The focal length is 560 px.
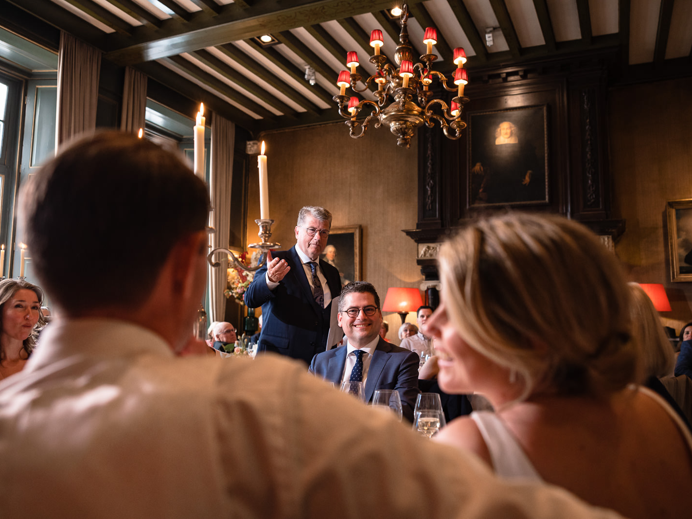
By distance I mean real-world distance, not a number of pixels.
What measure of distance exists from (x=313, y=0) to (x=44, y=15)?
2.62 m

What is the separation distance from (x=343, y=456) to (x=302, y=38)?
648 centimetres

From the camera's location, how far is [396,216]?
781cm

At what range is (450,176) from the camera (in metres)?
6.97

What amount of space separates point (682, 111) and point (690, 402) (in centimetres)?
456

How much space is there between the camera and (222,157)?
7.91 meters

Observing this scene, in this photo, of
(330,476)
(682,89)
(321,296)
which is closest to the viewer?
(330,476)

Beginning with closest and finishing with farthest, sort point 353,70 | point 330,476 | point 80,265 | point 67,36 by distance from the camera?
1. point 330,476
2. point 80,265
3. point 353,70
4. point 67,36

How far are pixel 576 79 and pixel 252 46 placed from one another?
148 inches

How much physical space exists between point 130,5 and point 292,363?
5.89 m

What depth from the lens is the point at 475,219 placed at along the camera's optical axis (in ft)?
3.20

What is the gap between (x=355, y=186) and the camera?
318 inches

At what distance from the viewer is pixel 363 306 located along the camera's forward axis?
3019 mm

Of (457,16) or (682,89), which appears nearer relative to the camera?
(457,16)

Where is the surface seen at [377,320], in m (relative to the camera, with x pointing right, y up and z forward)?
(0.17, -0.33, 3.02)

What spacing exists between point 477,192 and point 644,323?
5095mm

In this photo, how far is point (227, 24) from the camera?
217 inches

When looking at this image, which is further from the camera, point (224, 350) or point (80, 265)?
point (224, 350)

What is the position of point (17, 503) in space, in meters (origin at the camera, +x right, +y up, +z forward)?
(-0.28, -0.21, 0.47)

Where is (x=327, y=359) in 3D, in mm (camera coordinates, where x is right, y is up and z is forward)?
(-103, -539, 3011)

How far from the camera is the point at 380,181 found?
7.95 m

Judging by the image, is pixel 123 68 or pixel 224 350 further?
pixel 123 68

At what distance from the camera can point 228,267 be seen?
25.2ft
